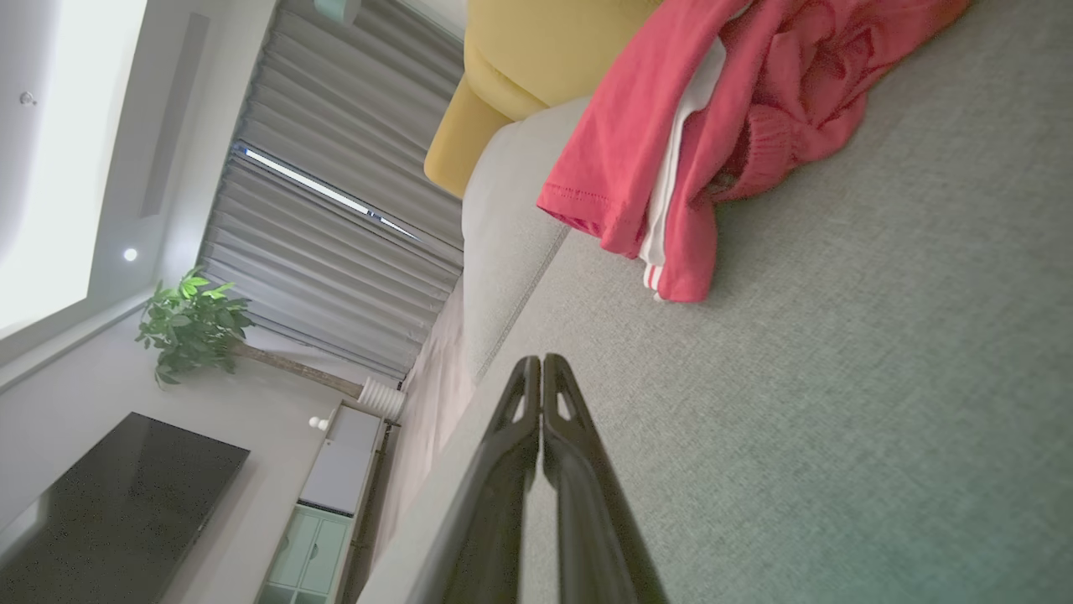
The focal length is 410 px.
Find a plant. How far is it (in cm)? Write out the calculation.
Position in the image: (193, 324)
Edges: (171, 383), (212, 282)
Apparent size = √((212 - 171)² + (383 - 282)²) = 109 px
Physical size ≈ 79.5 cm
Distance from the camera = focal length · physical size / apparent size = 410 · 79.5 / 109 = 299.0 cm
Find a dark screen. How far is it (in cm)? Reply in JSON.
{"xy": [109, 504], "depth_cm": 194.7}
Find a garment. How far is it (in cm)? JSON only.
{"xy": [721, 110], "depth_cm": 16.7}
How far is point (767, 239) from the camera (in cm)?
18.1
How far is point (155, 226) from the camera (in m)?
3.199
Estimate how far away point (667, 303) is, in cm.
21.9
